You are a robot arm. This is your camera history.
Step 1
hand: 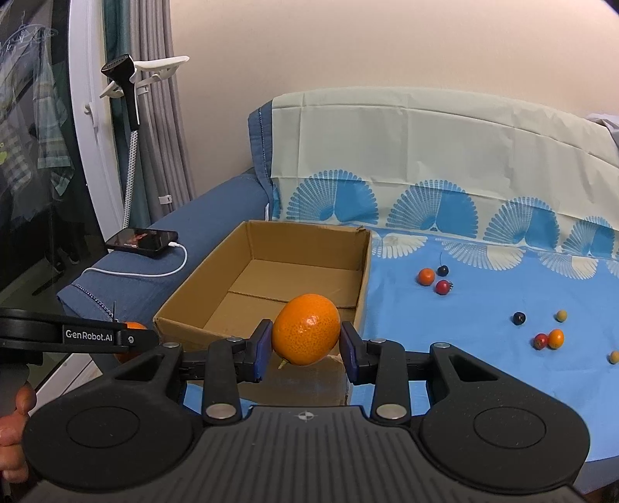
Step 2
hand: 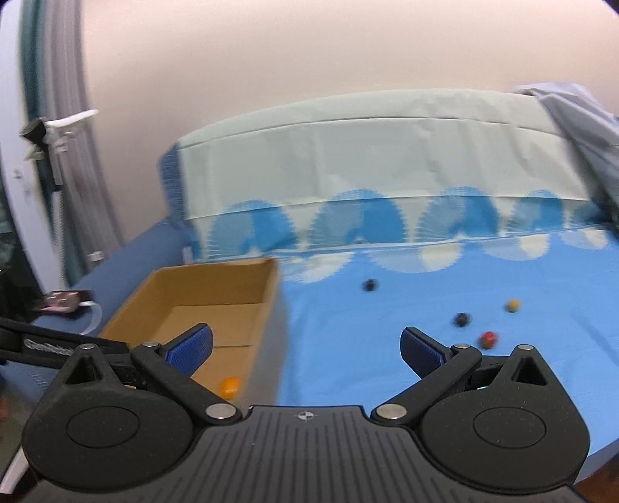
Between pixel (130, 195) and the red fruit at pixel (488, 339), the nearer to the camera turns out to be the red fruit at pixel (488, 339).
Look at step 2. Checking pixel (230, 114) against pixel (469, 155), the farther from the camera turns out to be pixel (230, 114).
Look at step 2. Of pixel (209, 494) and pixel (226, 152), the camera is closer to pixel (209, 494).
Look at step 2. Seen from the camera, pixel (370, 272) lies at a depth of 26.6 in.
